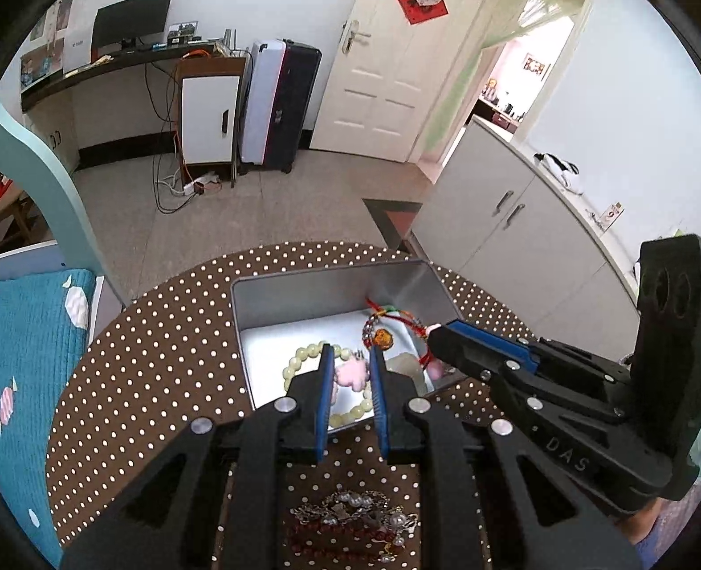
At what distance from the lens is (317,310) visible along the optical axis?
0.697ft

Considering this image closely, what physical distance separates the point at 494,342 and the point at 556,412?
6.5cm

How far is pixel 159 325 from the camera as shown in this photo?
18.0 cm

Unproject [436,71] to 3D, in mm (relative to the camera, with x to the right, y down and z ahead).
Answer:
(631, -1575, 1486)

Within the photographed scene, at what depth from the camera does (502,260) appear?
3.074ft

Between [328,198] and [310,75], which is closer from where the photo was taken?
[310,75]

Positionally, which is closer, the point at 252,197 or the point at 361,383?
the point at 361,383

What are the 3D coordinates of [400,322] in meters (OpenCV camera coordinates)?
(0.045, 0.034, 0.242)

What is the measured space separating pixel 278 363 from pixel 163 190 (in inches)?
60.12

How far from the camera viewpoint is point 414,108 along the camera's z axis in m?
1.750

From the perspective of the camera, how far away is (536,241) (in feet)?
2.570

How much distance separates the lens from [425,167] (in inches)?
88.83

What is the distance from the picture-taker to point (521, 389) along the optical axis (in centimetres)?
9.2

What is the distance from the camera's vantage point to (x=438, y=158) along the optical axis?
2.241 meters

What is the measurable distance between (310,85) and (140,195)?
3.619 ft

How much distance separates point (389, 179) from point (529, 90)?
412.6 cm

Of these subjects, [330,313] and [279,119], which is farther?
[279,119]

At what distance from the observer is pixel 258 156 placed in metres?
1.408

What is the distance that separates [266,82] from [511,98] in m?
4.949

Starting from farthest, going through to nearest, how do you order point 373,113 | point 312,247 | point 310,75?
1. point 373,113
2. point 310,75
3. point 312,247

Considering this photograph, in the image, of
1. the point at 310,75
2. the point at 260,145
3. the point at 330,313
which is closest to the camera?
the point at 330,313

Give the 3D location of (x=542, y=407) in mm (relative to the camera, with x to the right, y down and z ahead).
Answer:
(72, 46, 76)

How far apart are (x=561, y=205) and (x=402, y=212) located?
1.087 m
